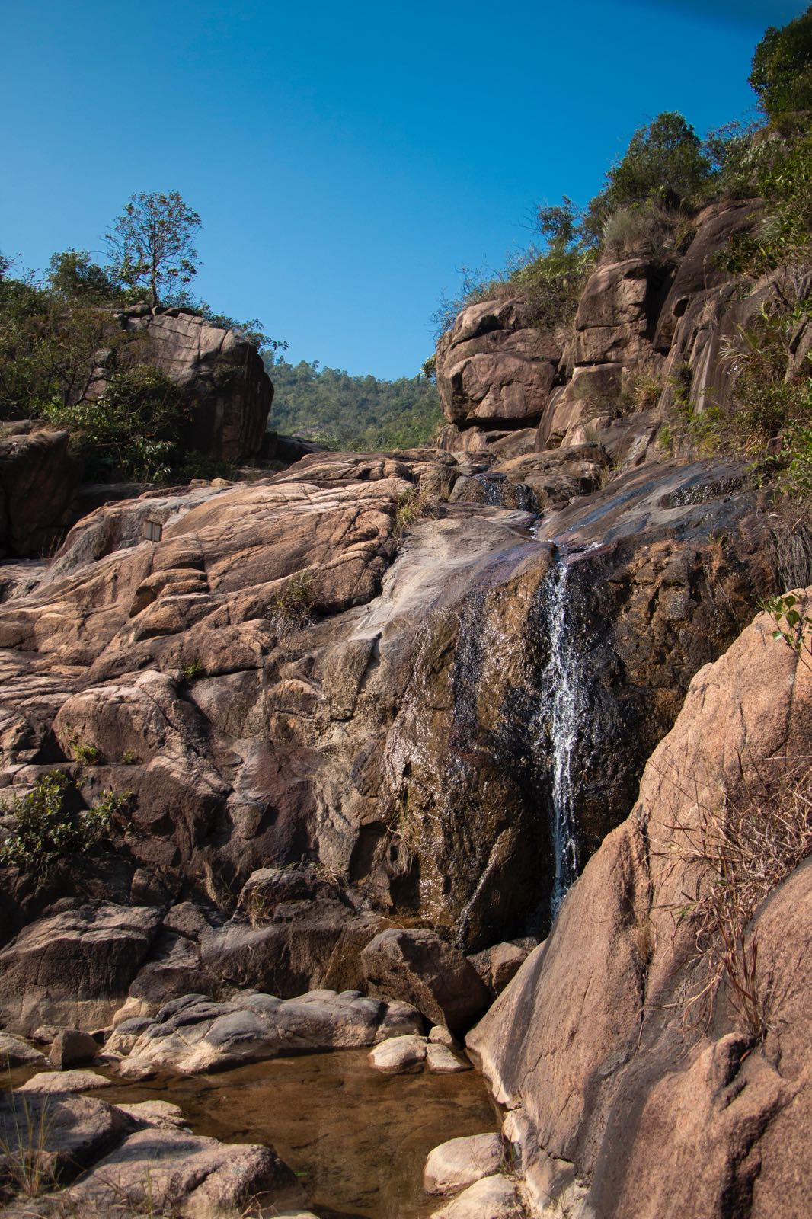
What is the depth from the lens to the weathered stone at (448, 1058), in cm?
693.4
